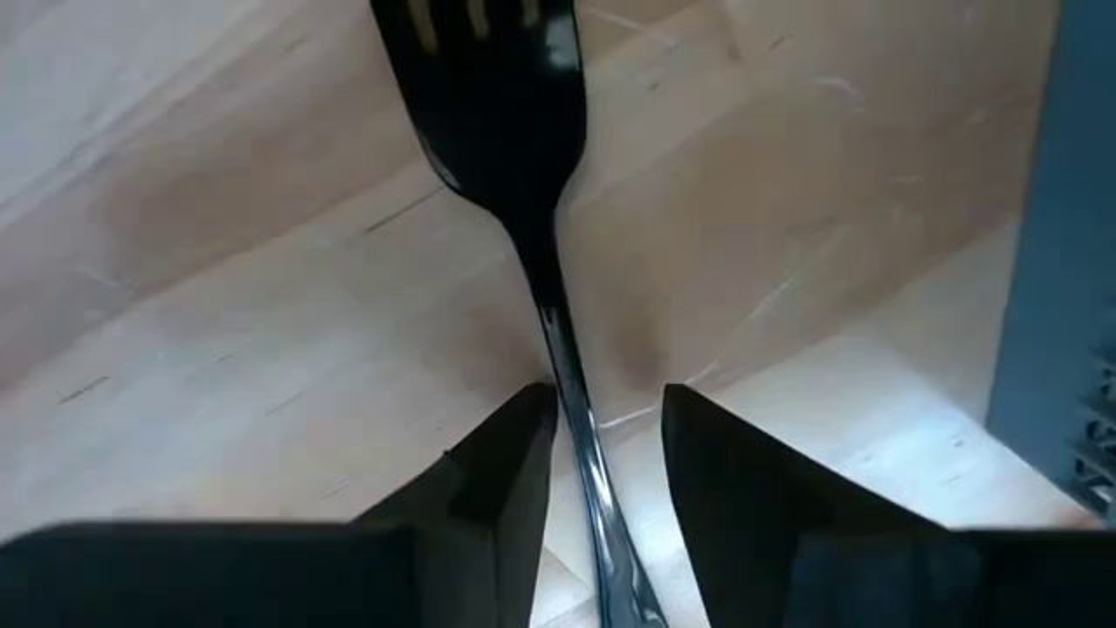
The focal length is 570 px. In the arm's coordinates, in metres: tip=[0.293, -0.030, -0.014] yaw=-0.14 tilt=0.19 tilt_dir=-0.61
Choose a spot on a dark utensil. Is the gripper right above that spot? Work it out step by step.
Dark utensil: pixel (485, 54)
Going straight down, the gripper lands at: (611, 408)
Error right in the image: about -0.021 m
Error up in the image: about 0.062 m
Image right, in the arm's axes = (cos(yaw), sin(yaw)) = (cos(-0.14), sin(-0.14)) = (0.990, -0.140)
Image up, in the arm's axes = (-sin(yaw), cos(yaw)) = (0.140, 0.990)
Move = error right * image right + error up * image up = -0.021 * (0.990, -0.140) + 0.062 * (0.140, 0.990) = (-0.012, 0.064) m
Goal = tip + move = (0.293, -0.030) + (-0.012, 0.064) = (0.281, 0.034) m
Length of the move = sqrt((-0.012)^2 + 0.064^2) = 0.065 m
Lined up (within 0.02 m)? 0.065 >= 0.02, so no
